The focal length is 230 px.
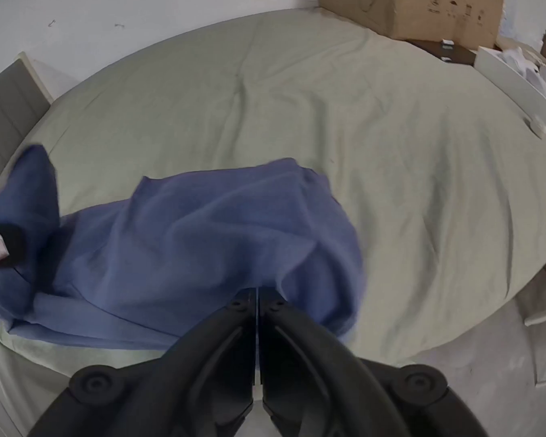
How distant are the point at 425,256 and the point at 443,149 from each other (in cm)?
14.6

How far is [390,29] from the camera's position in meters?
0.417

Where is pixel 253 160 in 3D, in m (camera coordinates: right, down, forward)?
(-0.020, -0.061, 0.238)

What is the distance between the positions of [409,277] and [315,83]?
29.9cm

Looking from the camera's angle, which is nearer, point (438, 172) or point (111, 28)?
point (438, 172)

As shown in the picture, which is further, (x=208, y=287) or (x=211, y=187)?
(x=211, y=187)

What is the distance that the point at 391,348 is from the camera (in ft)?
0.446

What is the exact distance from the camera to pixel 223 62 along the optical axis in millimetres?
408

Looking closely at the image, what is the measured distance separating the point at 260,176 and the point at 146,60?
725 millimetres

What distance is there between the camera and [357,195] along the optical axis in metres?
0.202

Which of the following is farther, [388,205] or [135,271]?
[388,205]

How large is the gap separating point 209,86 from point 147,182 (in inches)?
9.32

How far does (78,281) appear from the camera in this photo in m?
0.170

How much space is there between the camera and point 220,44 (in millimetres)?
496

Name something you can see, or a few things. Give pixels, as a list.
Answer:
- hem (271, 276)

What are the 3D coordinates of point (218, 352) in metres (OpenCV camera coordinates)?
(-0.016, 0.042, 0.063)

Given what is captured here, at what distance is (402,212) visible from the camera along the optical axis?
0.615 feet

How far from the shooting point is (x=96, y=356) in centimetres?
15.0
